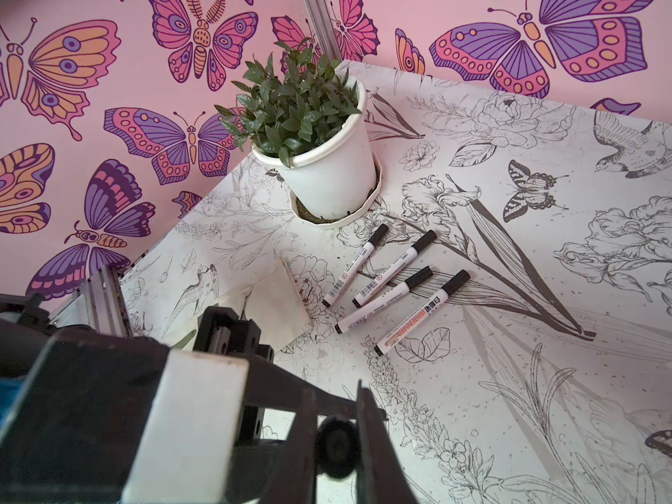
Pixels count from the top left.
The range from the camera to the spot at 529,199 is 36.1 cm.
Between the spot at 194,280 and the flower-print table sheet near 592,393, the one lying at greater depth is the spot at 194,280.
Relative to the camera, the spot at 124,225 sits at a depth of 62.2 cm.
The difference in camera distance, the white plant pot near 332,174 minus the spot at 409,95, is -17.4 cm.
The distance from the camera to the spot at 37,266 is 56.1 cm.
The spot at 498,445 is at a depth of 26.4 cm.
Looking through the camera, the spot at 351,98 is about 36.0 cm away.
